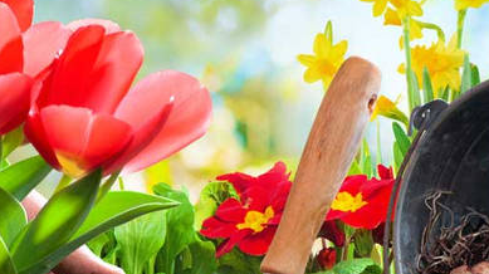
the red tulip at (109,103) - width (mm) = 73
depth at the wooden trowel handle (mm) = 1043
